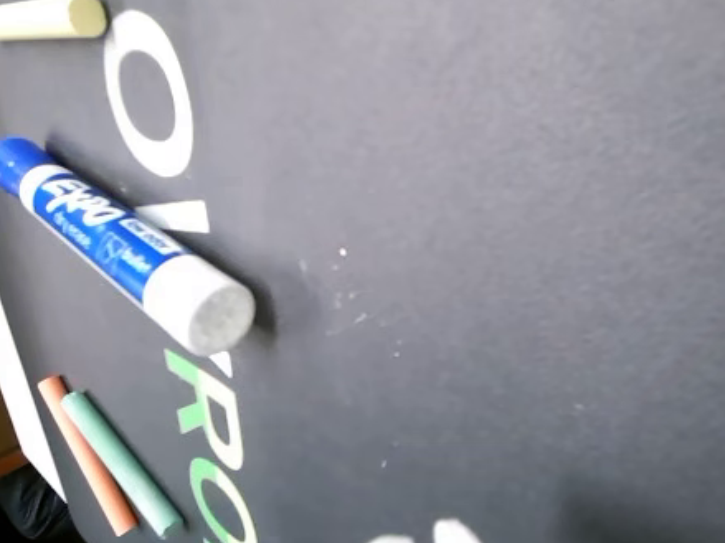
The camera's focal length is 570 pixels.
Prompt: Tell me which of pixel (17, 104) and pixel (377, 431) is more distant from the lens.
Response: I think pixel (17, 104).

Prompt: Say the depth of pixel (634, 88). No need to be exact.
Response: Close to 0.07 metres.

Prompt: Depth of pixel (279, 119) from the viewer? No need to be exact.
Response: That's 0.11 metres.

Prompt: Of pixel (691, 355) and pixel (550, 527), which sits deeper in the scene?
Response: Looks like pixel (550, 527).

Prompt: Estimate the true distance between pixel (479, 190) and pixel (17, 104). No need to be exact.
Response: About 0.19 metres apart.

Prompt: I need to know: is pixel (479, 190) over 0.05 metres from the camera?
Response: yes

